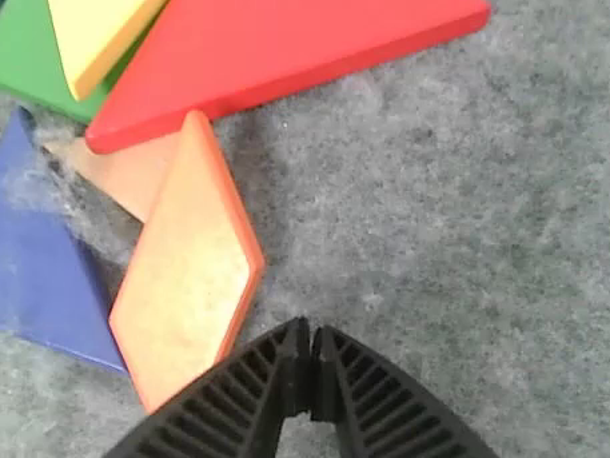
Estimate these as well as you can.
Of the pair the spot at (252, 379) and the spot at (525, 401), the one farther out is the spot at (525, 401).
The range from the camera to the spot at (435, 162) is 14 cm.
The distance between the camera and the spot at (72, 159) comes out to 14 cm.
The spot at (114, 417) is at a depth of 14 cm.
